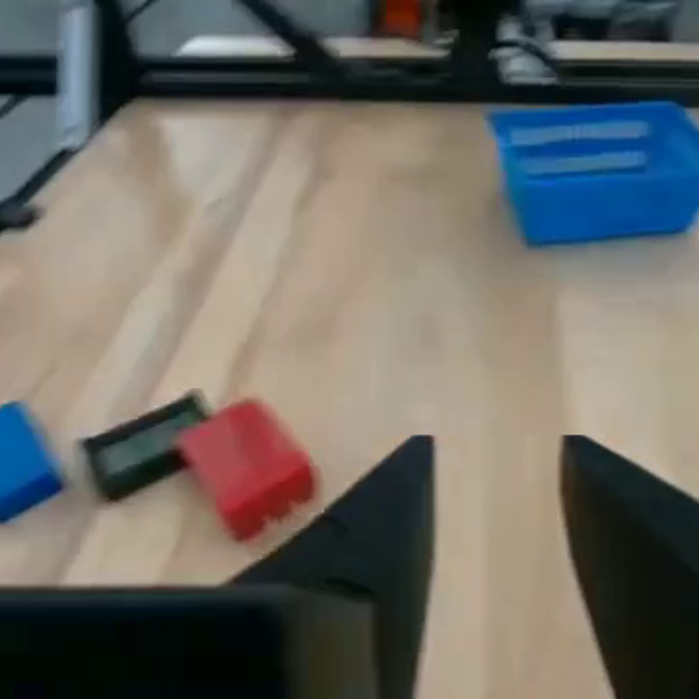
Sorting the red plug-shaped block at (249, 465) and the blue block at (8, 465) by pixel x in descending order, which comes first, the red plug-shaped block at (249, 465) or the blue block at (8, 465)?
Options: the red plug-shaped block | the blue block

the red plug-shaped block

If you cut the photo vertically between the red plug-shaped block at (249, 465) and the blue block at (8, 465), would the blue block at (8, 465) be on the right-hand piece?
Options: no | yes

no

